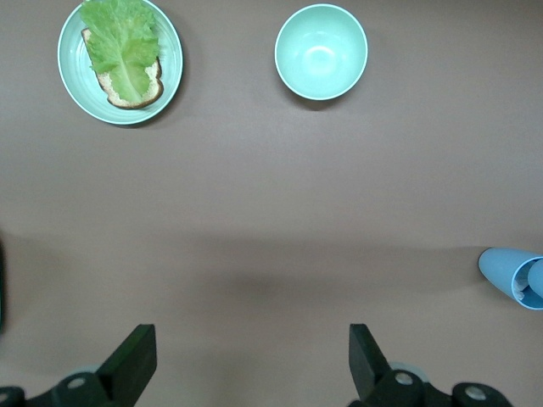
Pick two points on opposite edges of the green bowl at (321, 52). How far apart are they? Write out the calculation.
Real size ≈ 13.9 cm
Opposite edges: (274, 52), (368, 52)
Size in pixels = 368 - 274 = 94 px
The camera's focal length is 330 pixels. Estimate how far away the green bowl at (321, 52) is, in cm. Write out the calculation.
Distance from the camera = focal length * real size / size in pixels = 330 * 13.9 / 94 = 48.8 cm
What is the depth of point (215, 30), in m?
0.53
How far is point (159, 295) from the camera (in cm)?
59.2
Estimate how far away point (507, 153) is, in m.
0.54
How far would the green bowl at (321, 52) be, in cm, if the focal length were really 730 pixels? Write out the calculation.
Distance from the camera = focal length * real size / size in pixels = 730 * 13.9 / 94 = 107.9 cm
